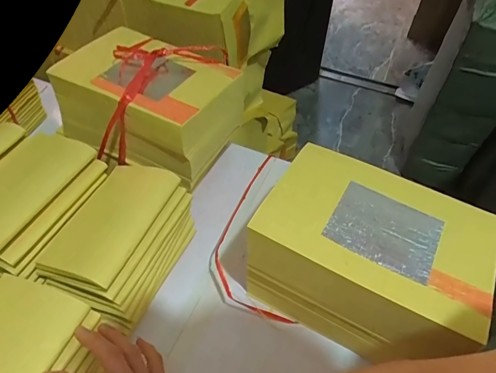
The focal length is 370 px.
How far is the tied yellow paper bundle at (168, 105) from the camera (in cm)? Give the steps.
Edges: (53, 64), (230, 139)
Real size ≈ 28.7 cm
Size in pixels = √((230 − 53)² + (139 − 64)²) = 192 px
Depth = focal length × real size ÷ size in pixels = 370 × 28.7 ÷ 192 = 55.3 cm
